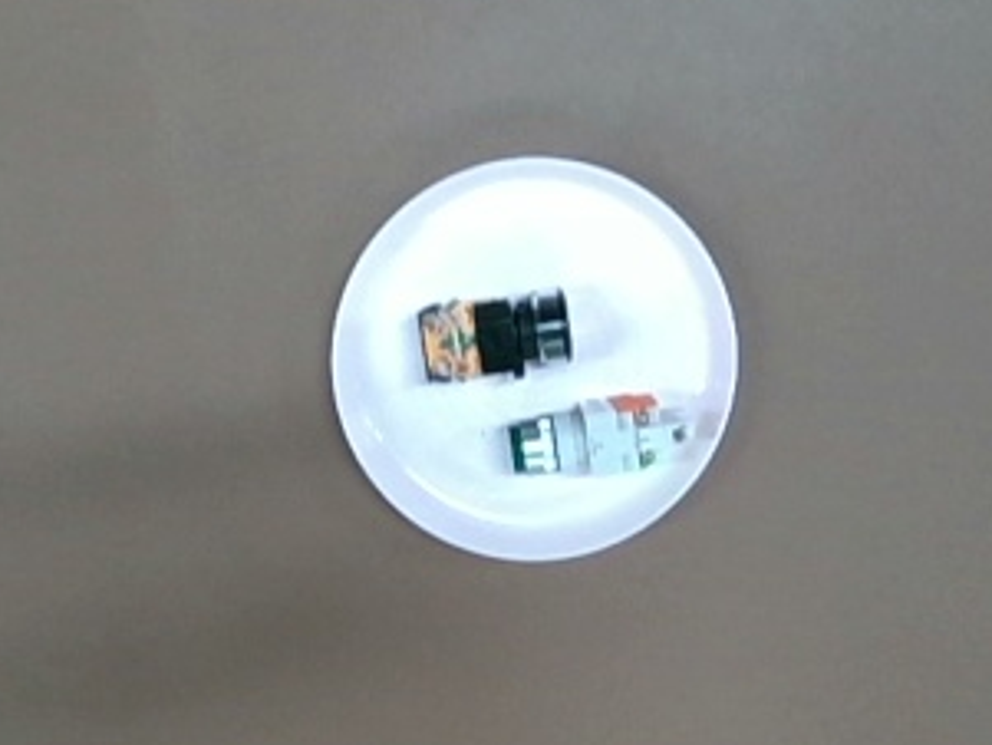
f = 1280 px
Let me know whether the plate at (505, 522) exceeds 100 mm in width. yes
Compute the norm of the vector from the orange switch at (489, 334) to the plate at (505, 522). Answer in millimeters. about 89 mm
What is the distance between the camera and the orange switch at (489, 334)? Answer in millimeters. about 590 mm
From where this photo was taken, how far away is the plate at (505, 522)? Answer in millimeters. about 605 mm
